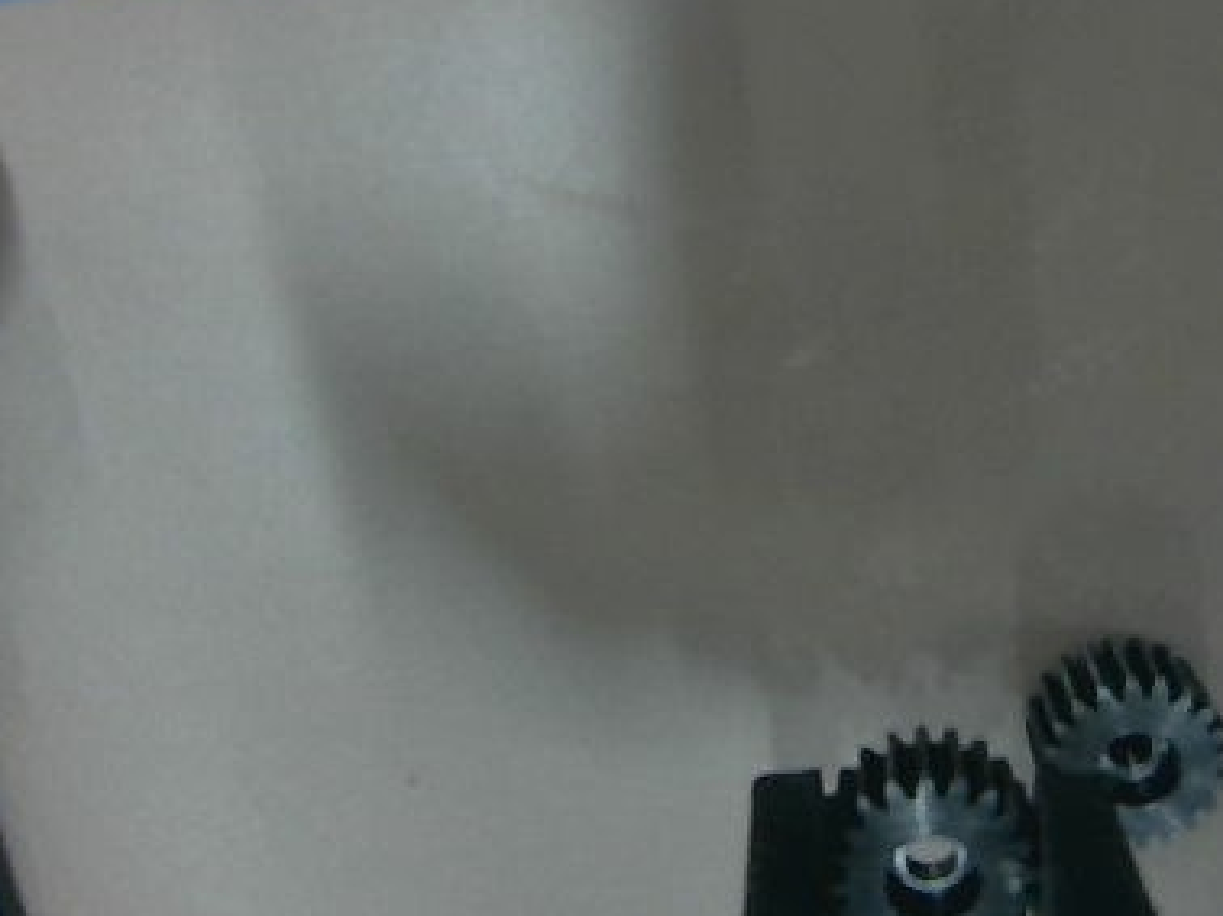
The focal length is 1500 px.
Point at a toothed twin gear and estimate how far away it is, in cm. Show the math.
Location: (1121, 713)
Edges: (1058, 669), (1215, 794)
Apparent size = √((1215 − 1058)² + (794 − 669)²) = 201 px
Actual size ≈ 2.3 cm
Distance from the camera = focal length × actual size ÷ apparent size = 1500 × 2.3 ÷ 201 = 17.2 cm
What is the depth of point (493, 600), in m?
0.171
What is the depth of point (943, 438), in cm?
16.8
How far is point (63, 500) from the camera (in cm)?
16.6
